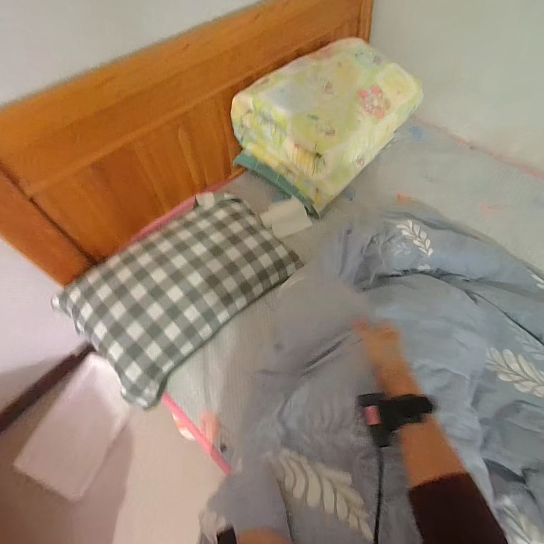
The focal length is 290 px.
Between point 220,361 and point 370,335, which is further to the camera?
point 220,361

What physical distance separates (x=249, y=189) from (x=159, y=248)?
19.44 inches

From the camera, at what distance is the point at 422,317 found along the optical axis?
2.612 feet

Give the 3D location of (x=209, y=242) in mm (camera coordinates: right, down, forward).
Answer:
(-204, -97, 937)

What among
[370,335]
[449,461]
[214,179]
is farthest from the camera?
[214,179]

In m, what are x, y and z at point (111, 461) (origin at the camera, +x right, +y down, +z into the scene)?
(-0.676, 0.794, 1.210)

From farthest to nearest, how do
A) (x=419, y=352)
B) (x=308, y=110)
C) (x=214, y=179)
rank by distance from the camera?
(x=214, y=179), (x=308, y=110), (x=419, y=352)

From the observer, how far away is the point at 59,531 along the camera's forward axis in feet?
3.831

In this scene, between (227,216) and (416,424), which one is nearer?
(416,424)

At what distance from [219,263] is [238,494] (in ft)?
1.968

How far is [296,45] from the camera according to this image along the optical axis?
1.265 meters

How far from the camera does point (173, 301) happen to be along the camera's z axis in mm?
836

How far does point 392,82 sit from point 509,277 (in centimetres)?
88.9

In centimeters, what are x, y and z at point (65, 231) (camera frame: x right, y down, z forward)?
(-62.6, -12.2, 87.2)

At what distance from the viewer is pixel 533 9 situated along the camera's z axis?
1316 mm

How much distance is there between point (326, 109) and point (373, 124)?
0.697ft

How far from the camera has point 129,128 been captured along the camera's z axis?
0.861 meters

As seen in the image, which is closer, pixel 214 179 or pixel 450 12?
pixel 214 179

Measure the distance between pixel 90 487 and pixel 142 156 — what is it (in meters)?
1.321

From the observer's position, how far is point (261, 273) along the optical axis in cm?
95.8

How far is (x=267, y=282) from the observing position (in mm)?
970

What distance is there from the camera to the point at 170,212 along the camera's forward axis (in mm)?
1073

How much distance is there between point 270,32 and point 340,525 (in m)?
1.488
